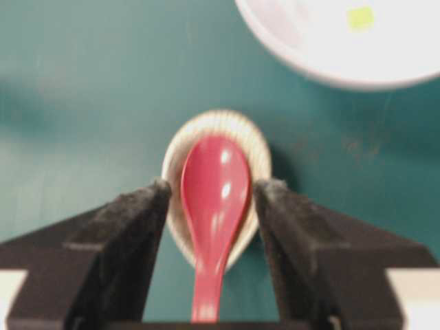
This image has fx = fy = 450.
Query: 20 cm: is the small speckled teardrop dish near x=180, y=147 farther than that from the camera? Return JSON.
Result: {"result": true}
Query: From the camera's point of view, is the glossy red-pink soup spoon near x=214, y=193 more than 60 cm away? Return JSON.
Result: {"result": false}
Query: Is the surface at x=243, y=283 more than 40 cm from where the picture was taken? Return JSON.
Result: {"result": false}
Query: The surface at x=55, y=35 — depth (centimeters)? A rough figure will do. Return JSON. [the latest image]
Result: {"result_cm": 33}
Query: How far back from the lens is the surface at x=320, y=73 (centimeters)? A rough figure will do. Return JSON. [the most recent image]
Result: {"result_cm": 22}
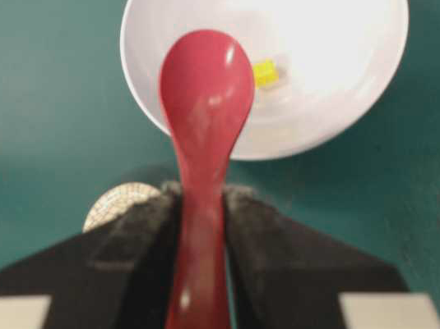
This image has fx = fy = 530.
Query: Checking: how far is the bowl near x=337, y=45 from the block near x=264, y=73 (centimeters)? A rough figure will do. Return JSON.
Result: {"result_cm": 5}
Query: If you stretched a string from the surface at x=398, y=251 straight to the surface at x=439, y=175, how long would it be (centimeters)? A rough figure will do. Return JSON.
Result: {"result_cm": 5}
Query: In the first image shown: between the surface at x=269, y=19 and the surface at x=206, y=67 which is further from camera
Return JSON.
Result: {"result": "surface at x=206, y=67"}
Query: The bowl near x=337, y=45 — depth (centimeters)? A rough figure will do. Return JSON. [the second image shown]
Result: {"result_cm": 32}
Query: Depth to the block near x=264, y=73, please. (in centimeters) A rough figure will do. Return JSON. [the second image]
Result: {"result_cm": 32}
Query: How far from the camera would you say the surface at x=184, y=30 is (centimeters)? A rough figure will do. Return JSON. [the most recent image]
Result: {"result_cm": 34}
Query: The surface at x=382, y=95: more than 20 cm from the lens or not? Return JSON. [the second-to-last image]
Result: {"result": true}
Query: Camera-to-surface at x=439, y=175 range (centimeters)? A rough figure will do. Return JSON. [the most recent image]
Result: {"result_cm": 31}
